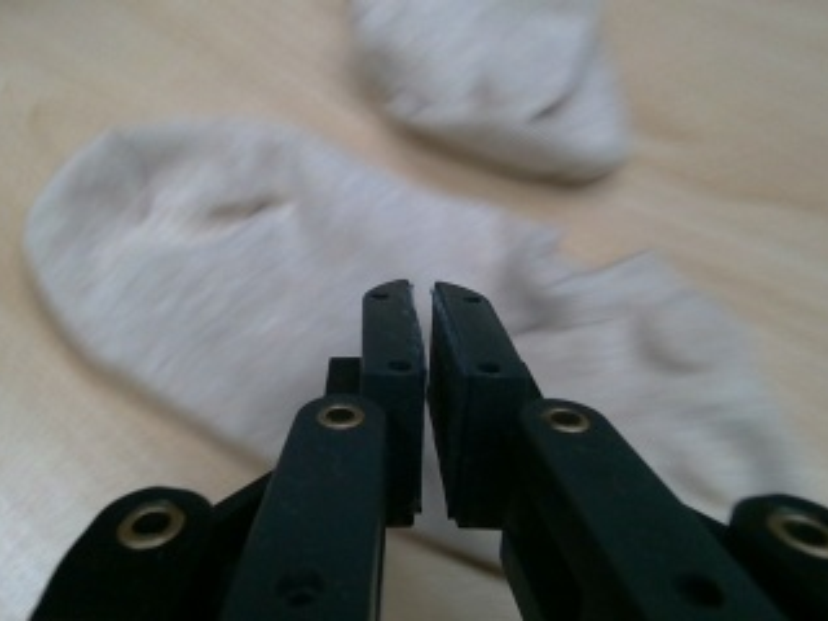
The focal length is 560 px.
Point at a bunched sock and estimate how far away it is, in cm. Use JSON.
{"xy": [487, 78], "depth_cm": 16.3}
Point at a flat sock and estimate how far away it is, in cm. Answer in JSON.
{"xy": [216, 257], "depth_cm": 14.0}
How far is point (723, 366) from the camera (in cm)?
13.6
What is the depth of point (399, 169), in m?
0.163
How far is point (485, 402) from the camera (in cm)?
7.6
